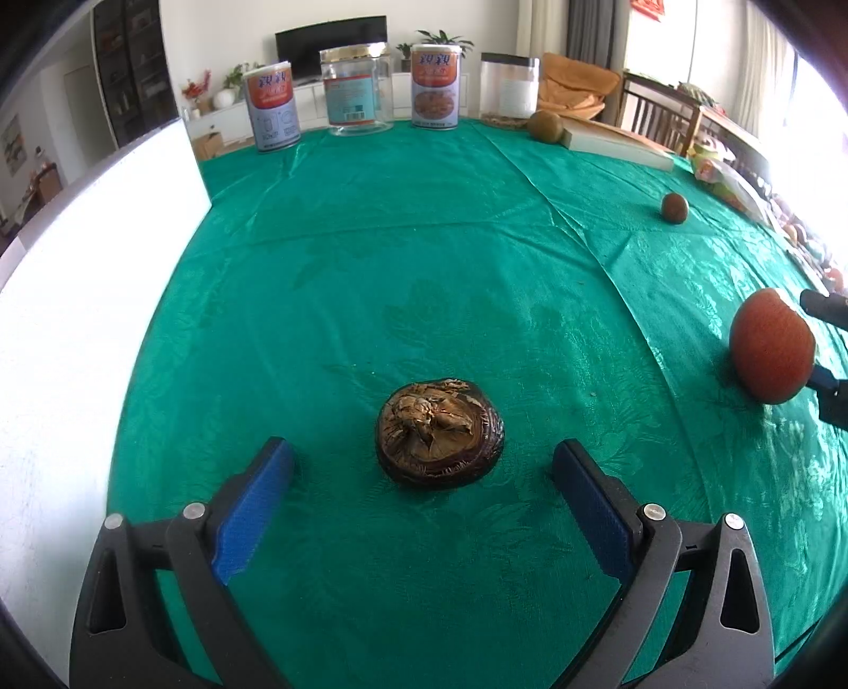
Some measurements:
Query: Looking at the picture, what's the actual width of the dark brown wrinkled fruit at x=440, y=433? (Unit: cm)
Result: That'd be about 4.0 cm.
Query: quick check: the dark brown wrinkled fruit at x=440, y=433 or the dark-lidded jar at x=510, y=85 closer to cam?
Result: the dark brown wrinkled fruit
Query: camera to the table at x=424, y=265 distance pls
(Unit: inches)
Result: Somewhere near 7.0 in.
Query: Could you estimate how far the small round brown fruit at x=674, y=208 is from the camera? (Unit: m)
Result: The small round brown fruit at x=674, y=208 sits about 0.214 m away.
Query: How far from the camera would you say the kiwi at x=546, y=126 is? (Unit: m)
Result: Its depth is about 0.316 m.
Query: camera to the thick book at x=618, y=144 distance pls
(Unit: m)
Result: I'd say 0.318 m.
